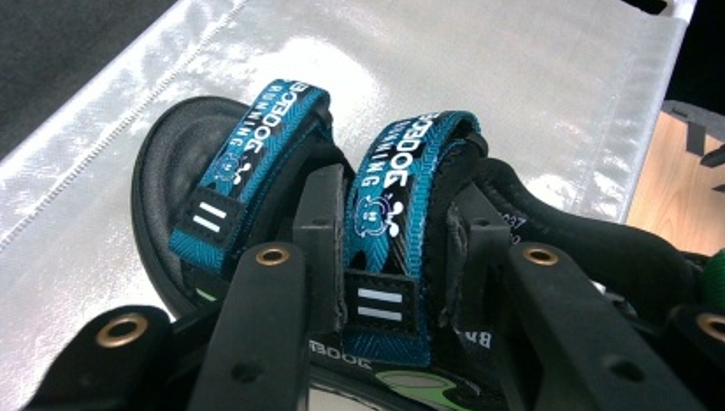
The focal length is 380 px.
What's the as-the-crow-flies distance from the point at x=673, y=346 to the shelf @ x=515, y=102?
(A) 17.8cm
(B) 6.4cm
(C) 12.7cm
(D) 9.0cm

(A) 17.8cm

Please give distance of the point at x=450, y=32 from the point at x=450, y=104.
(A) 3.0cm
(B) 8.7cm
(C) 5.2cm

(C) 5.2cm

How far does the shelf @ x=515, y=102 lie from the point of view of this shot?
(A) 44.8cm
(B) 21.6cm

(B) 21.6cm

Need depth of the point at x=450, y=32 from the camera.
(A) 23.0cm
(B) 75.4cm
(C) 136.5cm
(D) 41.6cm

(A) 23.0cm

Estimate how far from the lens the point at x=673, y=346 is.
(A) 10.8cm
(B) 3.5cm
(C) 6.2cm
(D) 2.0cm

(C) 6.2cm

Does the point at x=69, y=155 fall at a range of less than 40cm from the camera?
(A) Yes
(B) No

(A) Yes

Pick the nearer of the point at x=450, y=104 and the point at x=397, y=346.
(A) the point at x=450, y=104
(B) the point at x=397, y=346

(B) the point at x=397, y=346

